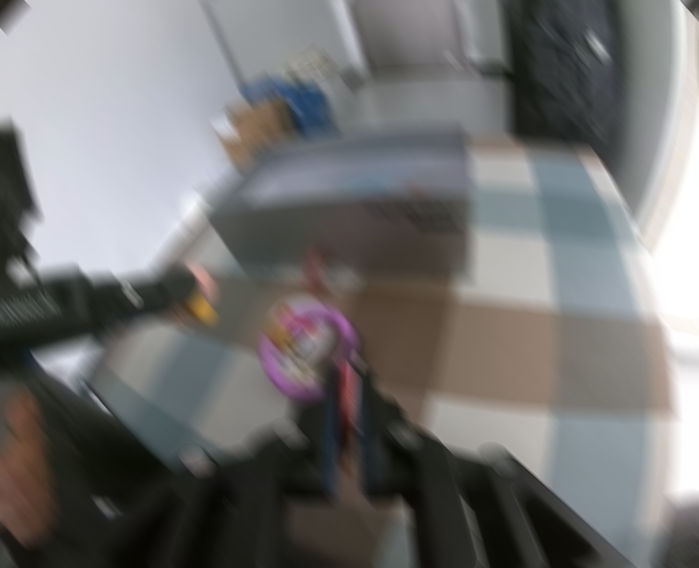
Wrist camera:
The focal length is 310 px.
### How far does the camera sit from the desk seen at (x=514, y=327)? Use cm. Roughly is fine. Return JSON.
{"value_cm": 15}

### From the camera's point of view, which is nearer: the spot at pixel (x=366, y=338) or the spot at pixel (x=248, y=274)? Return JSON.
{"value": "spot at pixel (x=366, y=338)"}

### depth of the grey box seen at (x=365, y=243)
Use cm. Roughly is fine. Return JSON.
{"value_cm": 18}

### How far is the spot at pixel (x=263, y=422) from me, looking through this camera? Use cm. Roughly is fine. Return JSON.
{"value_cm": 15}

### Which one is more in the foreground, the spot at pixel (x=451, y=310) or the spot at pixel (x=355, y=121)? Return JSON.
{"value": "spot at pixel (x=451, y=310)"}

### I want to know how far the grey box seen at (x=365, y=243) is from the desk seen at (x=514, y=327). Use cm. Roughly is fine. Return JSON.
{"value_cm": 10}

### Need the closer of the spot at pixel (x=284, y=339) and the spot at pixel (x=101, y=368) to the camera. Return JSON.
{"value": "spot at pixel (x=284, y=339)"}

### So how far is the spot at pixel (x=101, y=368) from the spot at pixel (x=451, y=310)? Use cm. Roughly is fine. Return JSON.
{"value_cm": 31}

